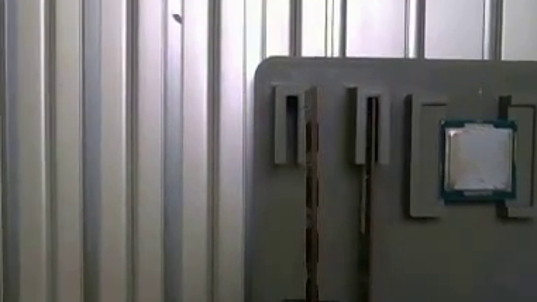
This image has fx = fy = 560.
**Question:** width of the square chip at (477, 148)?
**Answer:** The real width of the square chip at (477, 148) is roughly 3.4 cm.

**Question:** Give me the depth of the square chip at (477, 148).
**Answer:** The square chip at (477, 148) has a depth from the camera of 25.8 cm.

